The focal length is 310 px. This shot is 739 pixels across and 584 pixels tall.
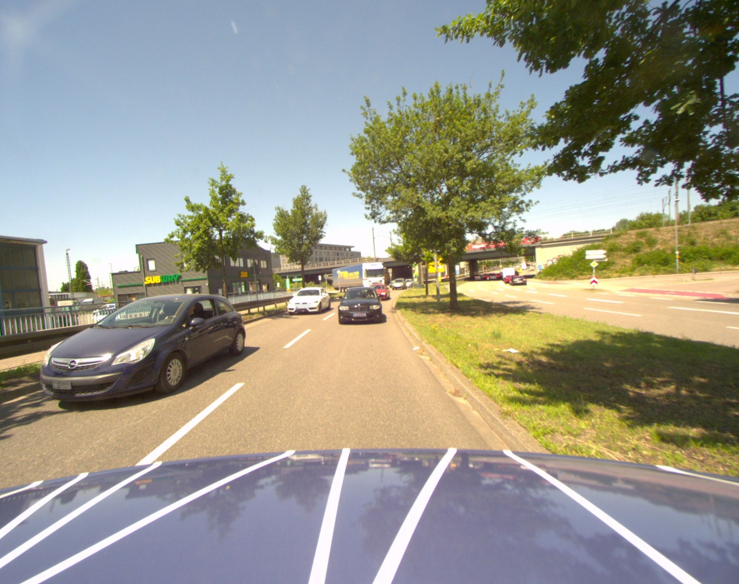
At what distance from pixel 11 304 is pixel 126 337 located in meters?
21.4

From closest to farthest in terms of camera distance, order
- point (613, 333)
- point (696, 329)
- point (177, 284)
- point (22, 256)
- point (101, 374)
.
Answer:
point (101, 374) → point (613, 333) → point (696, 329) → point (22, 256) → point (177, 284)

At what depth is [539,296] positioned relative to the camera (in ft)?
80.3

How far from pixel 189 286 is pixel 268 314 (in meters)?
18.7

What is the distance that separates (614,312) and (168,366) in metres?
16.1

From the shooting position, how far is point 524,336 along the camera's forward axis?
27.8 feet

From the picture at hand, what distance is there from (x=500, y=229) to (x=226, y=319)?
370 inches

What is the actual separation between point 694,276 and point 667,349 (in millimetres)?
37622

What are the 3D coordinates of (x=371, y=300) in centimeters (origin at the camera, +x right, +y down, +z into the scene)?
(-3, 35, 1309)

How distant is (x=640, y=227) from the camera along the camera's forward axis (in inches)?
2143

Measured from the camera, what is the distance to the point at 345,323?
12.8 metres

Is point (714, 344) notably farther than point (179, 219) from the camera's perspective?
No

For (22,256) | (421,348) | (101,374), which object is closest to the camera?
(101,374)

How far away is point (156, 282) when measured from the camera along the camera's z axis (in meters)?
30.0

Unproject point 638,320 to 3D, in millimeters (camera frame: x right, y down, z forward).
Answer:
(8929, 966, 11284)

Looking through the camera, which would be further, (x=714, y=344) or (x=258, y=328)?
(x=258, y=328)

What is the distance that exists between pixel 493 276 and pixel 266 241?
64.3m

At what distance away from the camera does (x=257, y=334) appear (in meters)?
10.9

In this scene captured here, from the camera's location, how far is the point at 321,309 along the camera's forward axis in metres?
17.0

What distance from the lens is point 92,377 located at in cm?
376

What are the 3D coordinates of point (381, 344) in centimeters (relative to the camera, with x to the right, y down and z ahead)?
(25, 140, 832)

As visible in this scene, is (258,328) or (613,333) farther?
(258,328)

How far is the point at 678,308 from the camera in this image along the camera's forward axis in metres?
14.5
